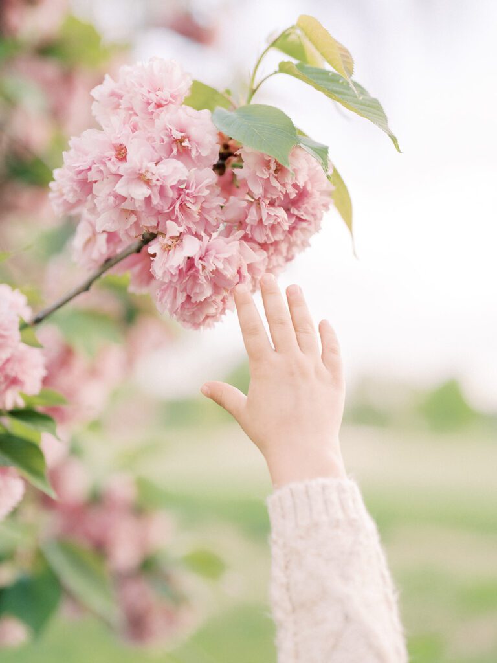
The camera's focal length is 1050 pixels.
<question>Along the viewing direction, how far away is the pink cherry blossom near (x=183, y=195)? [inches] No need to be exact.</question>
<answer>26 inches</answer>
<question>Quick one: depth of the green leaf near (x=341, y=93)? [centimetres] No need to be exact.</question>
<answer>67 centimetres</answer>
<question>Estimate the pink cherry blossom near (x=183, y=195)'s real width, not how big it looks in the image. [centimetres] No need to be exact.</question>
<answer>16 centimetres</answer>
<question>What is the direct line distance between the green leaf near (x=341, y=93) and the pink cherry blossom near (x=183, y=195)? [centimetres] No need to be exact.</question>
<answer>12 centimetres</answer>
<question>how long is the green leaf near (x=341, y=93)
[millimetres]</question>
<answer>93 millimetres</answer>
